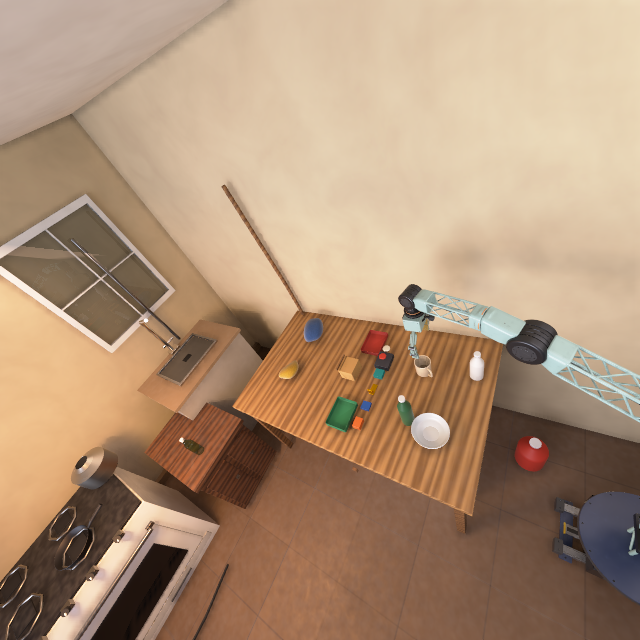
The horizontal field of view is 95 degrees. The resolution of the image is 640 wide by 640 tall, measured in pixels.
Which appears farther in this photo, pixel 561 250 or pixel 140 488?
pixel 140 488

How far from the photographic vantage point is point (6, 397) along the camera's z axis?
194.0cm

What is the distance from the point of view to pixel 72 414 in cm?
225.2

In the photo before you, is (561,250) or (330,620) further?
(330,620)

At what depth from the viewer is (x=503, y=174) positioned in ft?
3.656

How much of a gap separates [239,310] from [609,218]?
2940 millimetres

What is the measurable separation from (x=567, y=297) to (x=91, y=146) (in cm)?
315.5

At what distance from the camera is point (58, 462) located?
2220 millimetres

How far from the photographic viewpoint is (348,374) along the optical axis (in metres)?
1.899

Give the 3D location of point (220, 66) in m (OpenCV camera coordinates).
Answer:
(-0.444, -1.131, 1.300)

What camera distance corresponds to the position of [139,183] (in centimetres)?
227.7

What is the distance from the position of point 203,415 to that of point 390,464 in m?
1.575

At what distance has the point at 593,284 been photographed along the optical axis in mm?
1269

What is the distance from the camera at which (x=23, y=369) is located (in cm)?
199.0

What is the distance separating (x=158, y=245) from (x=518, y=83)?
2.677 meters

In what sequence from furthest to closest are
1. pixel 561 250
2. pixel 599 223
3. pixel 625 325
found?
pixel 625 325 > pixel 561 250 > pixel 599 223

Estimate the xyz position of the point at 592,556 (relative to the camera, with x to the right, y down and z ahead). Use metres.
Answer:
(1.378, 1.196, 1.474)

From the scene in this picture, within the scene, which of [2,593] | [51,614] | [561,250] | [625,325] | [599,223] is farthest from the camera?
[2,593]

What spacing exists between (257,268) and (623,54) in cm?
213.1

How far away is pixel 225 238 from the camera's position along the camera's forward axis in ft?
7.558

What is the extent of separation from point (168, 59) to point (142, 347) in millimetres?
2115

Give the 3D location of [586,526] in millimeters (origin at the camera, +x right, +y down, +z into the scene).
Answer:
(1417, 1098, 1550)
